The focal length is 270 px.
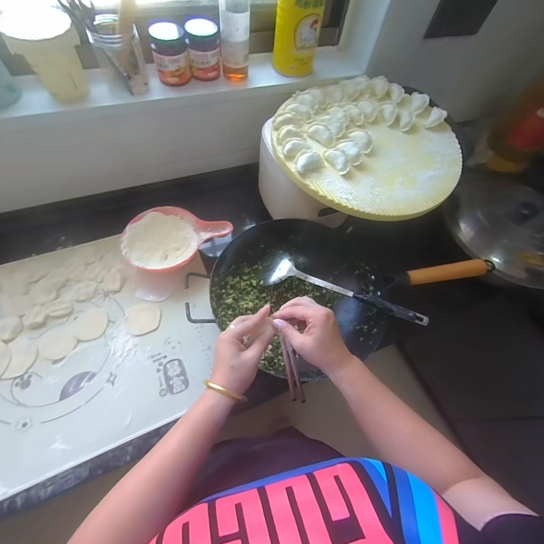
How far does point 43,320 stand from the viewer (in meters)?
0.545

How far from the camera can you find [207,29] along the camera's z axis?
1.835 feet

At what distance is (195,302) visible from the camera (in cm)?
59.4

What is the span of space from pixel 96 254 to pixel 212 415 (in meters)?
0.507

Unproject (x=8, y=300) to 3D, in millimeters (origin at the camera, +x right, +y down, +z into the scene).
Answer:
(-547, 60, 564)

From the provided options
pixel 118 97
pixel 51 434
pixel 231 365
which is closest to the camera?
pixel 231 365

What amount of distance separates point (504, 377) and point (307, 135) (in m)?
0.966

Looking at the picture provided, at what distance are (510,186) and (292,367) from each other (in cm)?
76.0

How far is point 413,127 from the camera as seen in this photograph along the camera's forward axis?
61.8 centimetres

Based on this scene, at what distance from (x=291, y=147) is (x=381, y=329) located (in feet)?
1.261

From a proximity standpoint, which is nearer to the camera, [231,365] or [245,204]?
[231,365]

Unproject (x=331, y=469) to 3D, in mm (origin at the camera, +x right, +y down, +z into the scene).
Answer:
(51, 168, 228)

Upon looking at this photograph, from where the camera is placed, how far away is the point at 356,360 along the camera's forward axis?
1.183 feet

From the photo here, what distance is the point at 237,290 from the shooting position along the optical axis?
582 millimetres

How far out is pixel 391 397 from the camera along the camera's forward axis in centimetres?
34.4

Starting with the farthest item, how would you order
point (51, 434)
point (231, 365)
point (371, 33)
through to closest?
point (371, 33) → point (51, 434) → point (231, 365)

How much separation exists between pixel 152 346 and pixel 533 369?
1.016 m

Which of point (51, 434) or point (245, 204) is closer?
point (51, 434)

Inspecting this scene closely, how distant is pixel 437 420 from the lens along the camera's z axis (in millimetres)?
1212

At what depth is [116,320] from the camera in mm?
559

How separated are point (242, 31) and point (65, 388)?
2.490ft

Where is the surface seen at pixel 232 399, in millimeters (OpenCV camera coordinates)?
(-47, 150, 317)
